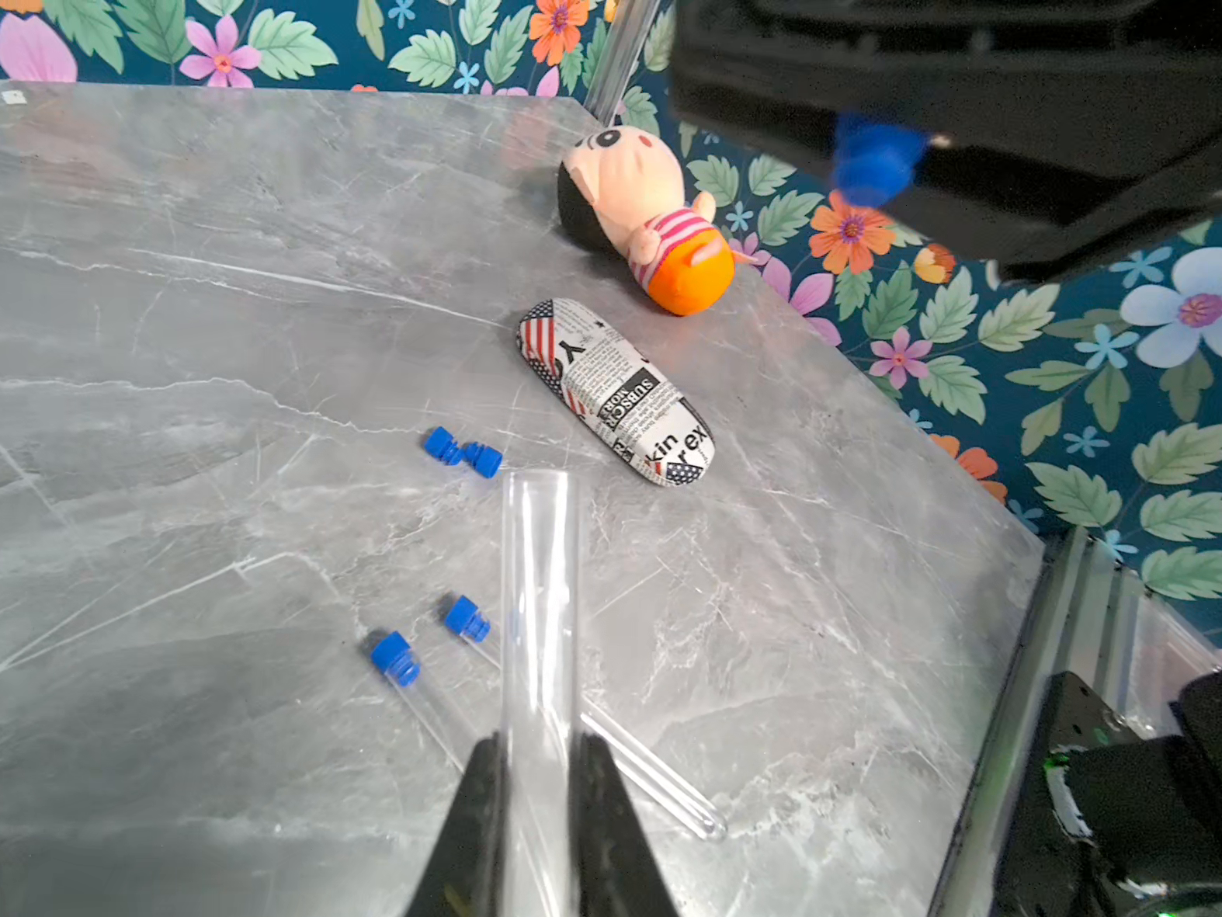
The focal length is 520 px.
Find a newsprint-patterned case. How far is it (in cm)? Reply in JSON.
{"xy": [615, 404], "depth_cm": 33.7}
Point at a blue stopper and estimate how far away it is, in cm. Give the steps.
Position in the image: (869, 161)
Edges: (834, 152), (913, 177)
Apparent size = √((913 − 834)² + (177 − 152)²) = 83 px
Real size ≈ 1.4 cm
Distance from the camera = focal length × real size / apparent size = 520 × 1.4 / 83 = 8.8 cm
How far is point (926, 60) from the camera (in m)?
0.079
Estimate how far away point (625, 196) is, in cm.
42.5
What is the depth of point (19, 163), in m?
0.320
